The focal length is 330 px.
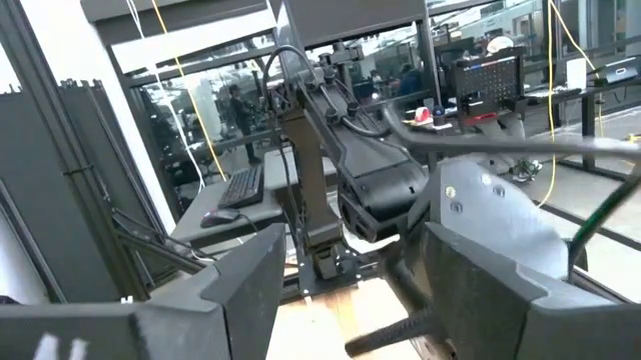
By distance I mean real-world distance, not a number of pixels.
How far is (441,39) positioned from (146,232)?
3.479 m

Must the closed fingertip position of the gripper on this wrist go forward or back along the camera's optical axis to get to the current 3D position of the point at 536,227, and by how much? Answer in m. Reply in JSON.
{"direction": "forward", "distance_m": 0.061}

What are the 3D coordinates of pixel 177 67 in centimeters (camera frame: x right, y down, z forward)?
(-147.8, -109.6, 316.8)

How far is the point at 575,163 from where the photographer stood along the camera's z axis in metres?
2.892

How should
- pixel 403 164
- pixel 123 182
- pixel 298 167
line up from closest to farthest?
1. pixel 403 164
2. pixel 298 167
3. pixel 123 182

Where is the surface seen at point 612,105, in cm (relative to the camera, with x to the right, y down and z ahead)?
(309.4, -80.1, 350.4)

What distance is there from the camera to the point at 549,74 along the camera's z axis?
2498 millimetres

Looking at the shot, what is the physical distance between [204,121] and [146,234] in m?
3.028

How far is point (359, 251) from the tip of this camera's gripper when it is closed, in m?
0.645

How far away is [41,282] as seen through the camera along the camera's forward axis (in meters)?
2.223

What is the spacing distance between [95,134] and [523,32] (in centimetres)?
416.0

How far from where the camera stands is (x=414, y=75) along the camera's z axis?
3.518 m

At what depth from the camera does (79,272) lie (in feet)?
7.684

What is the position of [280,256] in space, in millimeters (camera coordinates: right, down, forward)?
(-14, 23, 96)

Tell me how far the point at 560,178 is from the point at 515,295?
3.227 m

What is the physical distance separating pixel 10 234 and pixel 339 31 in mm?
3045

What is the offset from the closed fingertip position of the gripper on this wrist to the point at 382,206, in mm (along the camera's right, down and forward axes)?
(31, 3, 144)

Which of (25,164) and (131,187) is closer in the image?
(25,164)

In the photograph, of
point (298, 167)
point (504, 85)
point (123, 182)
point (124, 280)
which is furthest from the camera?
point (123, 182)

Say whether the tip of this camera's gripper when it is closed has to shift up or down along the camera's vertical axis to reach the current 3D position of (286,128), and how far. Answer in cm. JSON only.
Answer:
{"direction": "up", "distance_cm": 8.9}

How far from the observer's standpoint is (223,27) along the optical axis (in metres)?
3.099

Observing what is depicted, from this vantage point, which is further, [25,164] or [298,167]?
[25,164]

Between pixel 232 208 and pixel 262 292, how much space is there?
987mm

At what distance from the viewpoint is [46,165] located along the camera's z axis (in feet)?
7.547

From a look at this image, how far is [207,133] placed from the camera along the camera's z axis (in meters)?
3.401

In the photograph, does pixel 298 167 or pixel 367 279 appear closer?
pixel 298 167

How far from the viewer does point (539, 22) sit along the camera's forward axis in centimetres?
326.1
